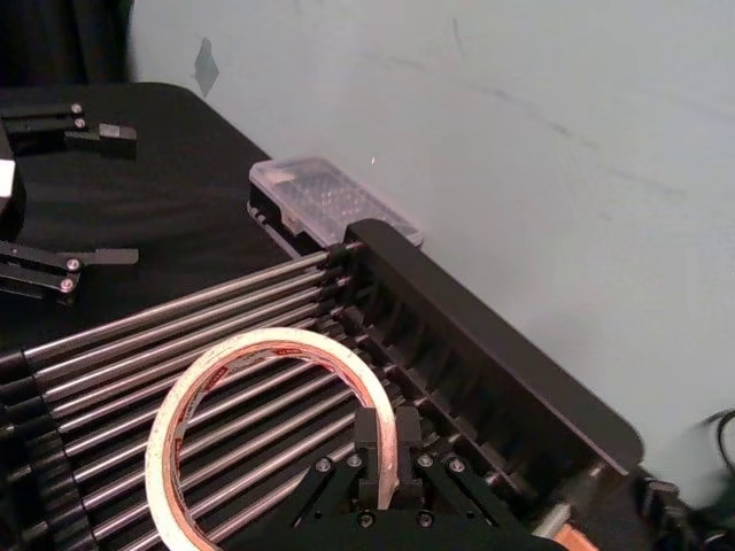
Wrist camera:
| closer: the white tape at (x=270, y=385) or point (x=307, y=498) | point (x=307, y=498) |
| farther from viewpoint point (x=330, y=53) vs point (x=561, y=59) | point (x=330, y=53) |
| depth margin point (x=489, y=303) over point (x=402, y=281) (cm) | 9 |
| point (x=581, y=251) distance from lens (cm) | 30 |
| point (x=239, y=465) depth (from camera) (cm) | 25 |
